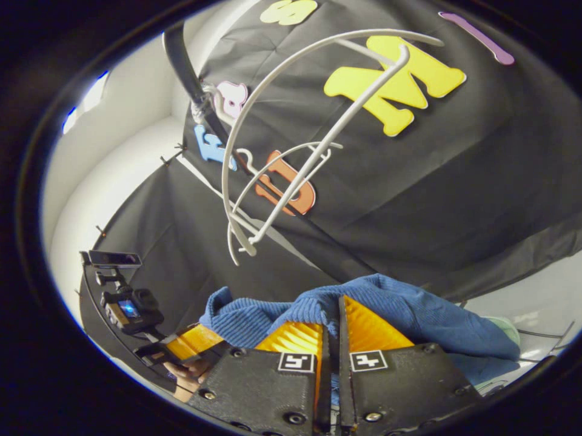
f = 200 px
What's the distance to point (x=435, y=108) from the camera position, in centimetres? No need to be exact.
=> about 34 centimetres
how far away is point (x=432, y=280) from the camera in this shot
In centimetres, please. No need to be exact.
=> about 73 centimetres
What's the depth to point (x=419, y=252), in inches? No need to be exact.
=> about 27 inches
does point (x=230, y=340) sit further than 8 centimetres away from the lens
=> yes
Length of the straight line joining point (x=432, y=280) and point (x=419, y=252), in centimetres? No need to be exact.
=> about 25 centimetres
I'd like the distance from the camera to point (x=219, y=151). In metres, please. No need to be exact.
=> about 0.93 metres
